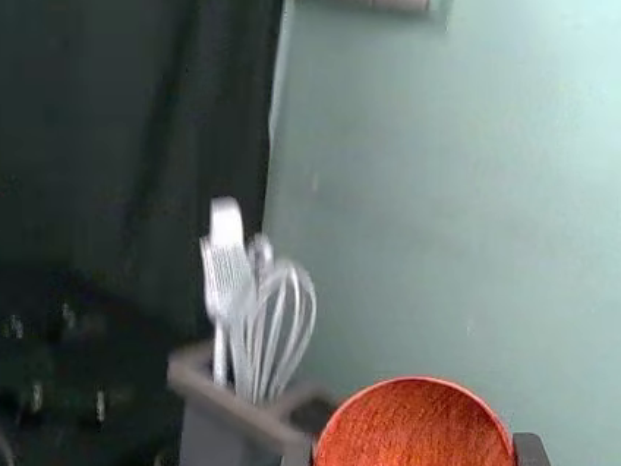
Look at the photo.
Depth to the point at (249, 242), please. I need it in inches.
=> 40.3
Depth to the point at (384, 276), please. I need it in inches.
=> 36.8
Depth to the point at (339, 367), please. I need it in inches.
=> 39.7
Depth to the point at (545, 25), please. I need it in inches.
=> 29.4
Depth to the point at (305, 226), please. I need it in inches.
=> 39.8
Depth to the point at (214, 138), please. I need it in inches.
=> 38.5
